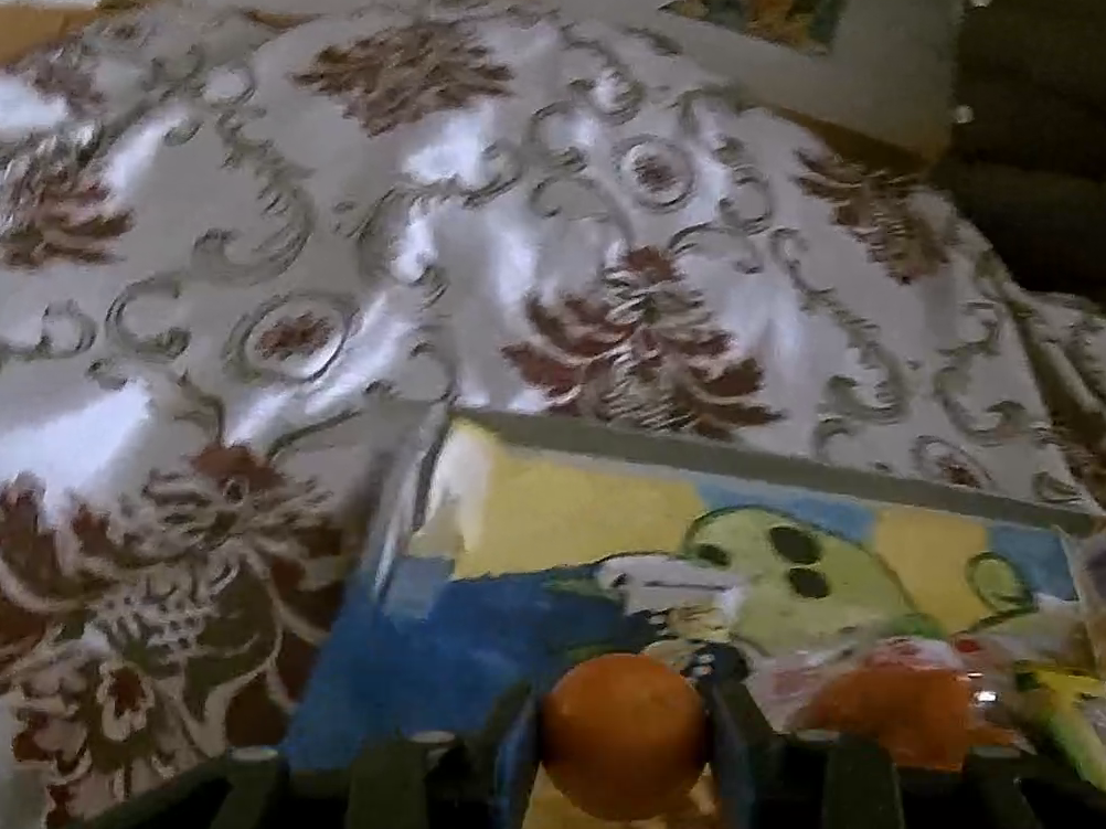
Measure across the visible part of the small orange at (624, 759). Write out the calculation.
Real span: about 3.1 cm
Edge pixels: (624, 654), (624, 819)
Apparent span = 819 - 654 = 165 px
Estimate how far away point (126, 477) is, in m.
0.259
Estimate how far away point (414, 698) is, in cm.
22.2
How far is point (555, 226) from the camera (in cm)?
49.4
